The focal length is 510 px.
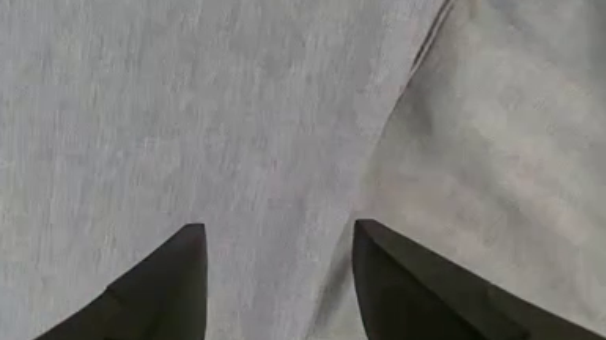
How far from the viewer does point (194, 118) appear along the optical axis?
0.22m

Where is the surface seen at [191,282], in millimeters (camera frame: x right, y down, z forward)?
(-19, 19, 83)

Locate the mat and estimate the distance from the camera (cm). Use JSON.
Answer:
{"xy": [120, 71], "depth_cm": 21.6}

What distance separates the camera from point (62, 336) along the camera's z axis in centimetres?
5.9

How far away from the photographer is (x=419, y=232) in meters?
0.25

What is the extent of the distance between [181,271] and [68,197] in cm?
17.1

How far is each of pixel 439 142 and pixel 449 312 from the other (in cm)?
16.8

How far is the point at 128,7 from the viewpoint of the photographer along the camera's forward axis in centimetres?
21.1

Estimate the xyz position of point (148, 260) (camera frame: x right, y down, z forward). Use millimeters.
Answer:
(-26, 15, 82)

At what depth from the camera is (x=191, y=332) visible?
8.6 cm

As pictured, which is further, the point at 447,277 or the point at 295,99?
the point at 295,99

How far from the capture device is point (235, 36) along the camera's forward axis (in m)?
0.22

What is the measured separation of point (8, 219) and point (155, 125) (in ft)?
0.28

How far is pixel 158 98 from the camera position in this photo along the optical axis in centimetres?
22.0

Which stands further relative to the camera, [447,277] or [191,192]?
[191,192]

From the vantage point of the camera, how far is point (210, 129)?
22.5 centimetres

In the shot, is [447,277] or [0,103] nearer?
[447,277]
